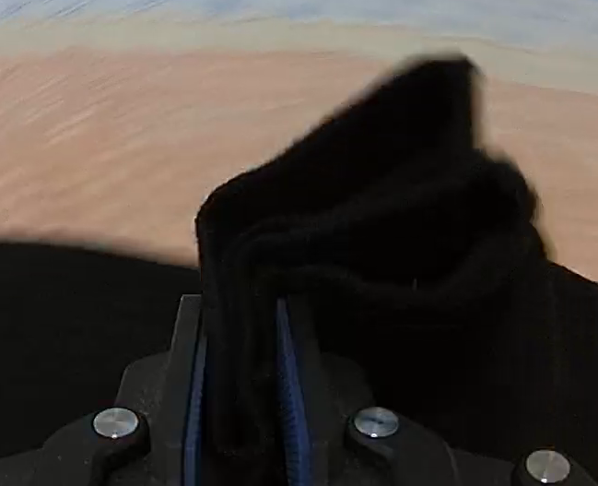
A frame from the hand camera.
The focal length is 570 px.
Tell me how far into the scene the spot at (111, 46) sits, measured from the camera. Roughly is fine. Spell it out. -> forty-three centimetres
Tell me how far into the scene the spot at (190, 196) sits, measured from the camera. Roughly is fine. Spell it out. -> twenty-nine centimetres
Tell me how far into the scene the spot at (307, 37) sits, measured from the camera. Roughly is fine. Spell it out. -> forty-five centimetres
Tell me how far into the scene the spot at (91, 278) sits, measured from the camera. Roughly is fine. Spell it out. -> twenty-four centimetres
